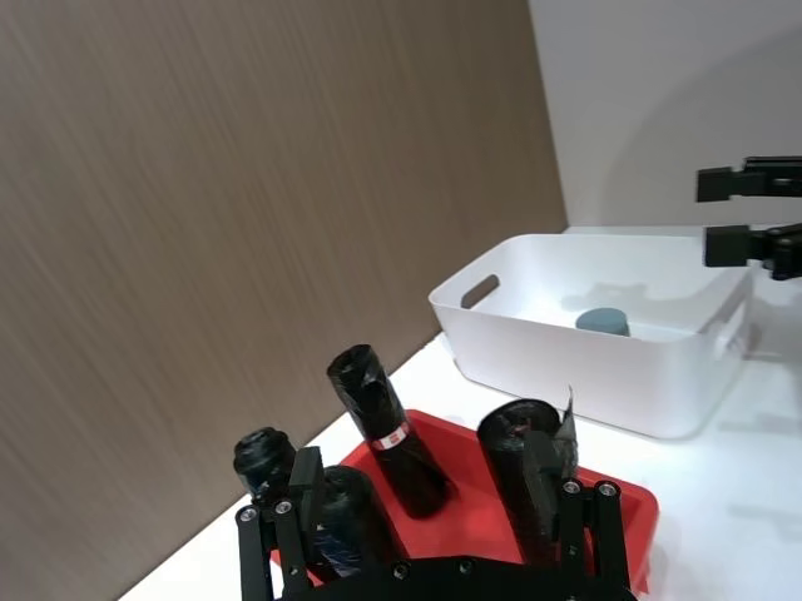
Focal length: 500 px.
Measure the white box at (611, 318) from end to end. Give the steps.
Physical size ≈ 31.2 cm
Endpoints: (457, 274), (741, 356)
Size in the image = √((741 - 457)² + (356 - 274)²) = 296 px
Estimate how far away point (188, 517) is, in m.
0.509
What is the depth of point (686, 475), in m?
0.410
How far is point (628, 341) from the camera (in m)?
0.404
